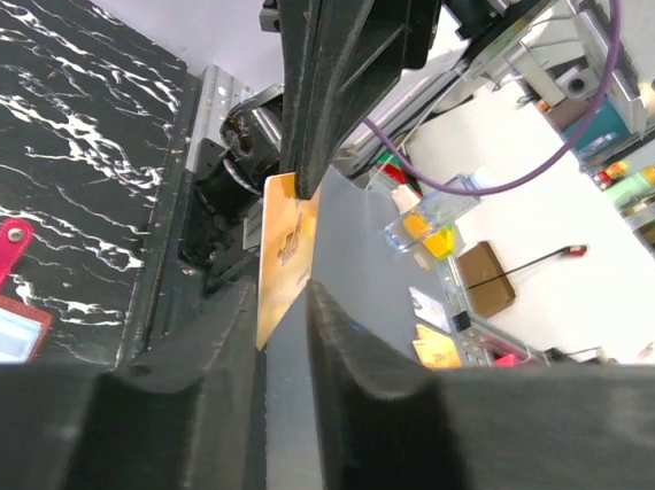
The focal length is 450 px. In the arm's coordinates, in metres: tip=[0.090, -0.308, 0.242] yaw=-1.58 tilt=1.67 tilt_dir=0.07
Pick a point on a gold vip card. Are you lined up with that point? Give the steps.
Gold vip card: pixel (290, 217)
Going straight down, the gripper lands at: (278, 289)
Gap right in the image ≈ -0.005 m (as if seen from straight overhead; perspective puts the point's pixel right of the landing spot)
Gap up in the image ≈ 0.022 m
Image right, in the arm's axes = (cos(yaw), sin(yaw)) = (cos(-1.58), sin(-1.58)) = (-0.009, -1.000)
Image up, in the arm's axes = (-sin(yaw), cos(yaw)) = (1.000, -0.009)
Move = gap right × image right + gap up × image up = -0.005 × (-0.009, -1.000) + 0.022 × (1.000, -0.009) = (0.022, 0.005) m
New position = tip + move = (0.090, -0.308) + (0.022, 0.005) = (0.112, -0.303) m
Distance to move = √(0.022² + 0.005²) = 0.023 m
Lined up (within 0.02 m)? 0.023 ≥ 0.02, so no
